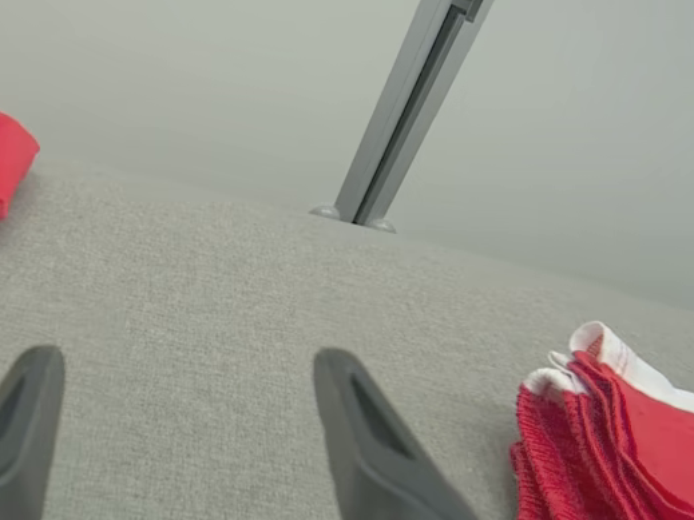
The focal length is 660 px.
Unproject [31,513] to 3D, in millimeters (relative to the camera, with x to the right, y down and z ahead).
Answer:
(-38, 31, 73)

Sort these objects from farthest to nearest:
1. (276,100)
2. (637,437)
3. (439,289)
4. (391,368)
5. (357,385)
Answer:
1. (276,100)
2. (439,289)
3. (391,368)
4. (637,437)
5. (357,385)

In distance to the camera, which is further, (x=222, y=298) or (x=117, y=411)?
(x=222, y=298)

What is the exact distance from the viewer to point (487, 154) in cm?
77.2

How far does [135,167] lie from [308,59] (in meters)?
0.22

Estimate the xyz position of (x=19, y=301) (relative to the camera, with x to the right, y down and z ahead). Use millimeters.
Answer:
(-146, 18, 273)

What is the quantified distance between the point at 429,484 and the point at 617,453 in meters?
0.19

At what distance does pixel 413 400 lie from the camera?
31.0cm

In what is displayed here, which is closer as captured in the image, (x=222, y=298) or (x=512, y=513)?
(x=512, y=513)

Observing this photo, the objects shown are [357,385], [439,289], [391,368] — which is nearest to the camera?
[357,385]

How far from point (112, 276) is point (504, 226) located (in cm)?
59.1

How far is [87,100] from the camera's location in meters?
0.67

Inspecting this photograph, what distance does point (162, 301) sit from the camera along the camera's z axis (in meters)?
0.31

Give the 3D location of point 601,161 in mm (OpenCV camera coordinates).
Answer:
(271, -105, 789)

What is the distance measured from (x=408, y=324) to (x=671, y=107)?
0.53m

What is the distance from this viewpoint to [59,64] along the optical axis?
64.8 cm

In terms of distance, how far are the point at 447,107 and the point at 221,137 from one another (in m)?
0.24

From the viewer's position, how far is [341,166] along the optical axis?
754mm

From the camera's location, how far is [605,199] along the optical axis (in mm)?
815

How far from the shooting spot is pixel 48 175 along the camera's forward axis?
0.38 meters

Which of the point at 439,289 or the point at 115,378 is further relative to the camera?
the point at 439,289

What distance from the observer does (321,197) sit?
2.521 feet

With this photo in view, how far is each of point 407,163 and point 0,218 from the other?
53.6 centimetres
